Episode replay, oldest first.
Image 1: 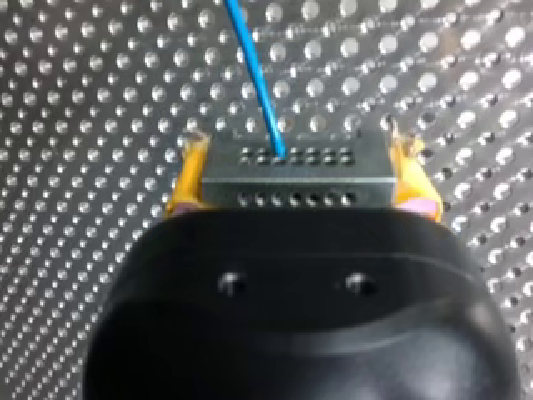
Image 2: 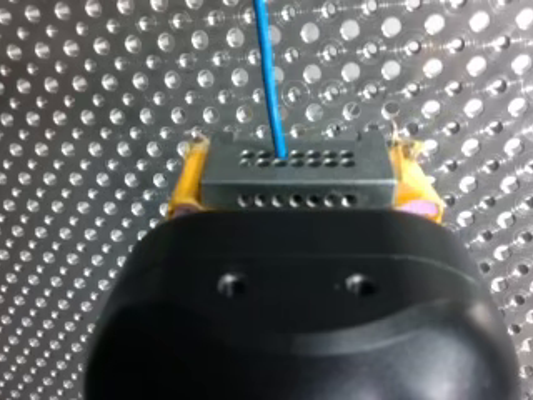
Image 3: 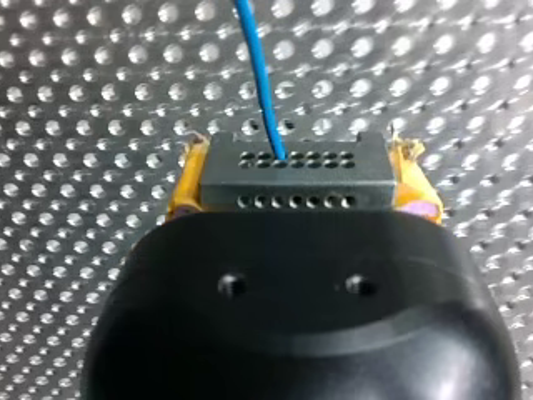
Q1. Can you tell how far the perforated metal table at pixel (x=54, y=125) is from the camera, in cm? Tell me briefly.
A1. Around 30.5 cm.

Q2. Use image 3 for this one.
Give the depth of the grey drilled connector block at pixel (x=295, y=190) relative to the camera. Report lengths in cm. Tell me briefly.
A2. Maybe 11.8 cm.

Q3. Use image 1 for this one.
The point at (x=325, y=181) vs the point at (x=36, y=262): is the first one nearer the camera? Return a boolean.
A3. True

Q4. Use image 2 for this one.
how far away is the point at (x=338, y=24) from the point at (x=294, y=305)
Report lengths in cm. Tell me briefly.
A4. 20.4 cm or so.

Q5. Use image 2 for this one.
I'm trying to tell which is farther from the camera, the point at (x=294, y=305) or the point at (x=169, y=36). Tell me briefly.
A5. The point at (x=169, y=36), it's more distant.

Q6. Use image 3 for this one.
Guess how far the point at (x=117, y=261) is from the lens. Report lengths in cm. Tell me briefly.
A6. Estimated at 33.4 cm.

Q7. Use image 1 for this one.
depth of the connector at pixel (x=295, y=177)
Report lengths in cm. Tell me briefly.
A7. It's roughly 11.8 cm from the lens.

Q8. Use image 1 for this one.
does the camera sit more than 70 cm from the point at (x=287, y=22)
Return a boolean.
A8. False

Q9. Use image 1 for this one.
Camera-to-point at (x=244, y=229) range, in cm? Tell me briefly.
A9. I'd estimate 9.1 cm.

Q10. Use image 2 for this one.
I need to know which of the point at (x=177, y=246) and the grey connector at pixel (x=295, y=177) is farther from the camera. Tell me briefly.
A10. The grey connector at pixel (x=295, y=177) is deeper.

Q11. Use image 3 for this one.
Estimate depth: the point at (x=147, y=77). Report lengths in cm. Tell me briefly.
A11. Close to 27.9 cm.

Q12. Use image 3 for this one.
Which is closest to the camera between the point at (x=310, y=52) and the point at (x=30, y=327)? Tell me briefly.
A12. That's the point at (x=310, y=52).

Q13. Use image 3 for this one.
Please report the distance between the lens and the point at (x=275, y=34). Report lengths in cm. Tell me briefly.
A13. 25.8 cm, roughly.

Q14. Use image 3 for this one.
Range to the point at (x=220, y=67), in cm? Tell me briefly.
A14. Depth: 27.0 cm.

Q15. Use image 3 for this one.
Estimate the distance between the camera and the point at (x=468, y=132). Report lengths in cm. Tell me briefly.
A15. Looks like 26.0 cm.

